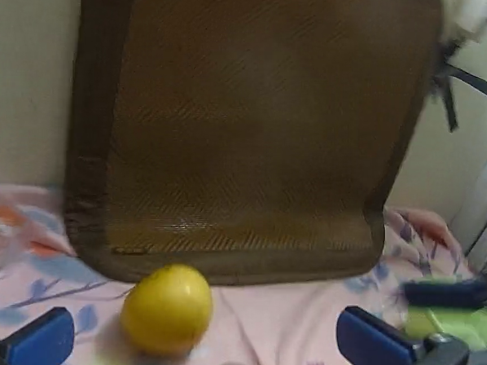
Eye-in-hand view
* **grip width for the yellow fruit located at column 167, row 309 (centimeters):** 7
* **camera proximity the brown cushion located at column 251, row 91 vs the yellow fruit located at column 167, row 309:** yellow fruit
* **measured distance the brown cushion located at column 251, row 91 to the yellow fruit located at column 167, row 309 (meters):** 0.20
